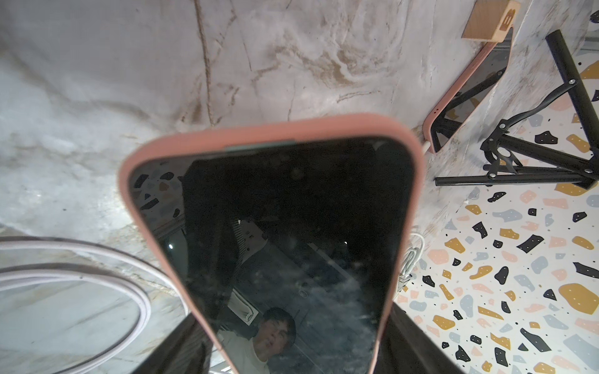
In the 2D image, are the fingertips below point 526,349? No
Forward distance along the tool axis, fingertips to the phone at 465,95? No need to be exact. 0.24 m
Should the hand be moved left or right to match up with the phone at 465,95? Right
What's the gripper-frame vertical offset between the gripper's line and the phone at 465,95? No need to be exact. Up: 0.07 m
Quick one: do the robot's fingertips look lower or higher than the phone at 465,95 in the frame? Lower
